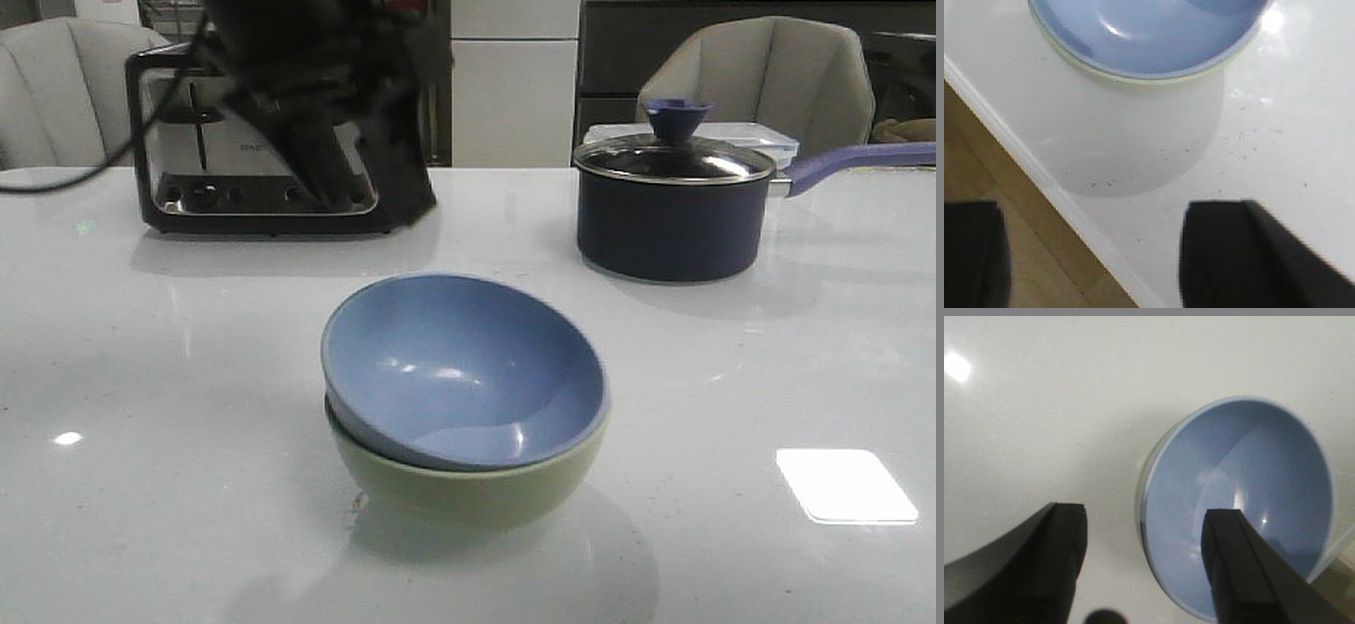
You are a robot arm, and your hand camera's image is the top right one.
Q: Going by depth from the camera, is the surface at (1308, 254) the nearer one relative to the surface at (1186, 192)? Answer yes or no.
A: yes
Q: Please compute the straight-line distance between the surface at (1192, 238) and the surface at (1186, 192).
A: 9.7 inches
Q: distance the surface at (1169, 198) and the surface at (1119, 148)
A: 1.5 inches
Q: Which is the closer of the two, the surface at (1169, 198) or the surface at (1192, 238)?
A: the surface at (1192, 238)
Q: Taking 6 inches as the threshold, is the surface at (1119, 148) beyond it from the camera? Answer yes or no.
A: yes
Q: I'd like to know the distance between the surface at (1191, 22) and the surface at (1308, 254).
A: 11.2 inches
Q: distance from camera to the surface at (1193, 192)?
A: 14.0 inches
